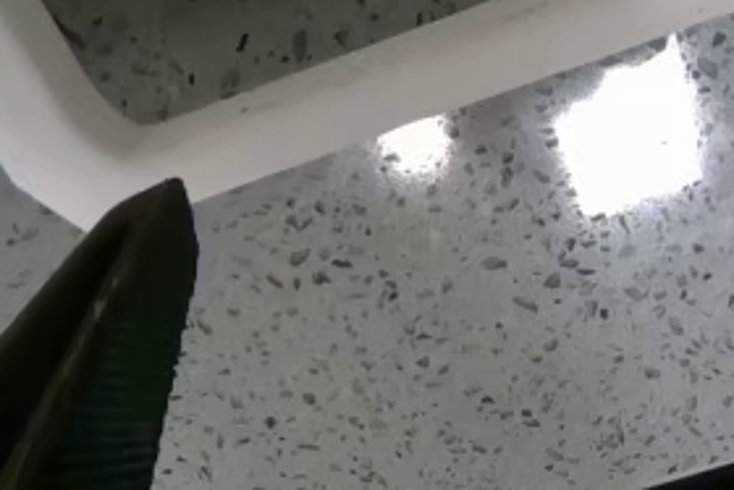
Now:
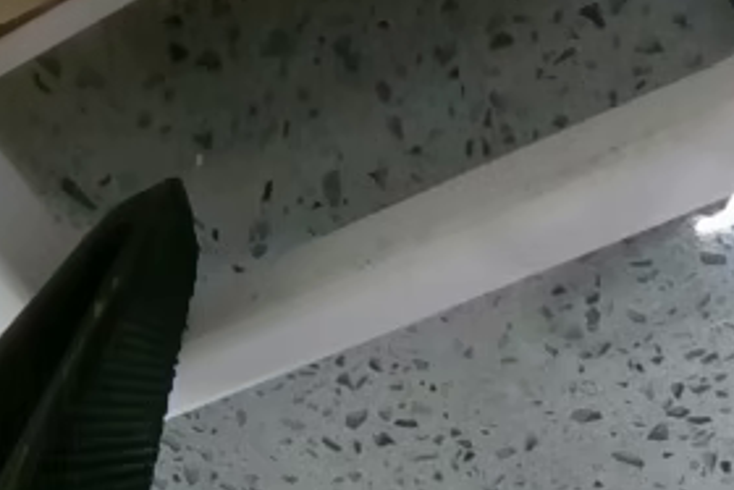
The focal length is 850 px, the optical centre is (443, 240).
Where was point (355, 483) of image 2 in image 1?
[291, 318]
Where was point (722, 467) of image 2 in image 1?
[601, 314]
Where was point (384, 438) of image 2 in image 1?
[320, 277]
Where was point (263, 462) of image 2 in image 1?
[211, 296]
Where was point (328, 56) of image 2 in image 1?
out of view
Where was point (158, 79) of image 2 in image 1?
out of view
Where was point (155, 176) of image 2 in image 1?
[144, 22]
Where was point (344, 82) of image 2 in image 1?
out of view
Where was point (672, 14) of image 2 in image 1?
out of view
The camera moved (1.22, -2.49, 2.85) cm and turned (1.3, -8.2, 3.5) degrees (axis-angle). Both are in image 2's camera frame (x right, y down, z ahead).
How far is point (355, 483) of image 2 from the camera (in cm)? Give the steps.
Match in image 1: (291, 318)
Lens distortion: small
Without the rotation = (291, 318) rotated by (-1.3, 8.2, -3.5) degrees = (419, 342)
Disparity in y = 342 − 483 = -141 px
Pixels from centre = 342 − 240 = 102 px
Depth = (focal length × move down − pixels from centre × move ahead) ÷ disparity = (850 × (-2.49) − 102 × 2.85) ÷ (-141) = (-2116.5 − 290.7) ÷ (-141) = -2407.2 ÷ (-141) = 17.1 cm
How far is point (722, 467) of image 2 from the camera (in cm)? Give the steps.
Match in image 1: (601, 314)
Lens distortion: small
Without the rotation = (601, 314) rotated by (-1.3, 8.2, -3.5) degrees = (737, 323)
Disparity in y = 323 − 467 = -144 px
Pixels from centre = 323 − 240 = 83 px
Depth = (focal length × move down − pixels from centre × move ahead) ÷ disparity = (850 × (-2.49) − 83 × 2.85) ÷ (-144) = (-2116.5 − 236.55) ÷ (-144) = -2353.05 ÷ (-144) = 16.3 cm
